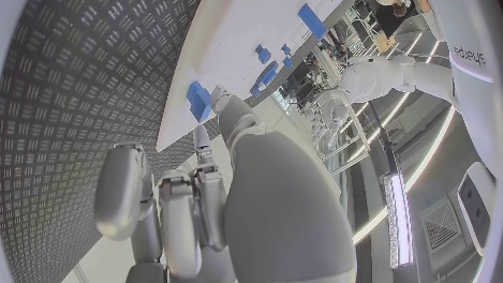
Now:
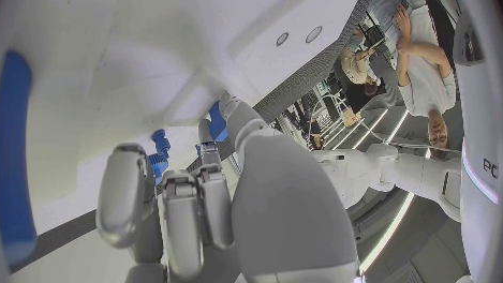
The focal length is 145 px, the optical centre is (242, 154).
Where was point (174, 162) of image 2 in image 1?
hidden
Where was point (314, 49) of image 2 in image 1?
out of view
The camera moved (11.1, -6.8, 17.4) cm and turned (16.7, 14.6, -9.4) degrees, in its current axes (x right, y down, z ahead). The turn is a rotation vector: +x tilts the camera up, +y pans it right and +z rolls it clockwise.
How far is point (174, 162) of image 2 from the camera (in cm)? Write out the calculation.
Match in image 1: hidden, so can't triangulate
Depth by eye ≈ 23.2 cm
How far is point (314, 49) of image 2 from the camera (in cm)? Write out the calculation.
Match in image 1: out of view, so can't triangulate
Depth by eye ≈ 17.0 cm
